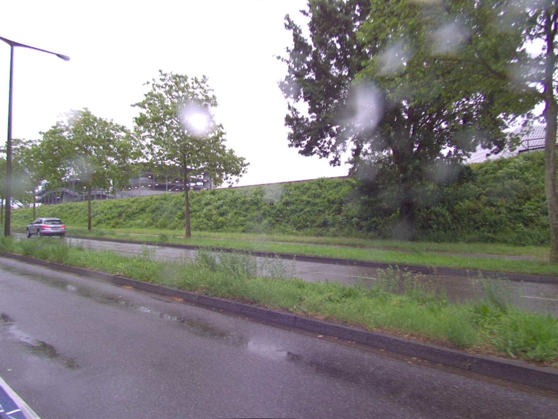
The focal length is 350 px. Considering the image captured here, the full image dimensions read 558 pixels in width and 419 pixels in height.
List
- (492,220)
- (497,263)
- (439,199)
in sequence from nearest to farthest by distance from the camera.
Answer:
(497,263)
(492,220)
(439,199)

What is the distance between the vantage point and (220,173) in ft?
79.3

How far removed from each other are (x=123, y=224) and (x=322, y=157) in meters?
36.6

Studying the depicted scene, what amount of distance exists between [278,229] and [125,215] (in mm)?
32764

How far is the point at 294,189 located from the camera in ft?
126

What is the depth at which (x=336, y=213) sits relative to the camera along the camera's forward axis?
30849 millimetres

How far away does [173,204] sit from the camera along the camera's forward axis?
48.6m

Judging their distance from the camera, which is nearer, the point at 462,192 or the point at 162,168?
the point at 462,192

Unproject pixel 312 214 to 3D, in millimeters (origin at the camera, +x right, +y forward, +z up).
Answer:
(2996, 31542, -417)

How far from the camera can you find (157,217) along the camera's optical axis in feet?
155

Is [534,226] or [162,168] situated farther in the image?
[162,168]

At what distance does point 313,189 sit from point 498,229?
17973mm

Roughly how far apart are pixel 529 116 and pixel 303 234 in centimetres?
1767

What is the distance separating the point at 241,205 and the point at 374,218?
1640 centimetres

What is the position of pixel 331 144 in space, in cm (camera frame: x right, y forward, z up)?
(367, 2486, 451)

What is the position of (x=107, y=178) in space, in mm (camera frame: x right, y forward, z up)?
(-14988, 29636, 2583)

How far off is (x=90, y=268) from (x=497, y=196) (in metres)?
25.2

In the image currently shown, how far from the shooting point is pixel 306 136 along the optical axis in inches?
934

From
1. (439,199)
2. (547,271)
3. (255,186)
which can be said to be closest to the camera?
(547,271)

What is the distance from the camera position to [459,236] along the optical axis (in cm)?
2224

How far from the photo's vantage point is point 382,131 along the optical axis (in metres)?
18.5

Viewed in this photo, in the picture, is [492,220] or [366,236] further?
[366,236]

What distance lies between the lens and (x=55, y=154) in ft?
99.5
